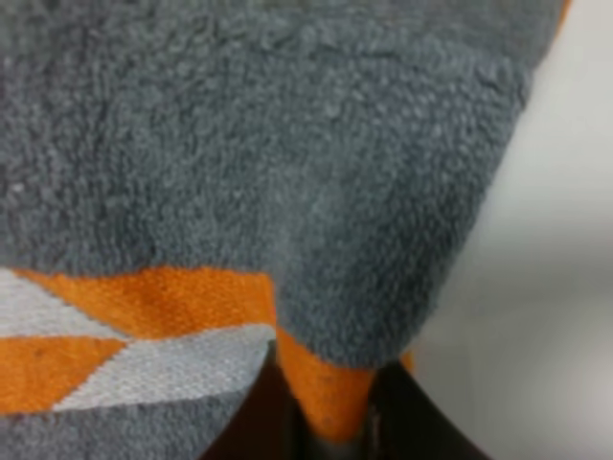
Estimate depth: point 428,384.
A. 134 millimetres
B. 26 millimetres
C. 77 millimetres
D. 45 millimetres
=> A
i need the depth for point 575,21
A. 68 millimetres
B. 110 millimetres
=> B
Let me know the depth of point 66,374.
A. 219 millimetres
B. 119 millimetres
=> B
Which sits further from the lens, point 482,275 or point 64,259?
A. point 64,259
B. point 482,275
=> B
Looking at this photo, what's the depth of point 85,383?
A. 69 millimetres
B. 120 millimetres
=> B
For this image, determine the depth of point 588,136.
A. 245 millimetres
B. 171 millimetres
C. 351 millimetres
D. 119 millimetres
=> D
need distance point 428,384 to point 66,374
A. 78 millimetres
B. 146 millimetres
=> A
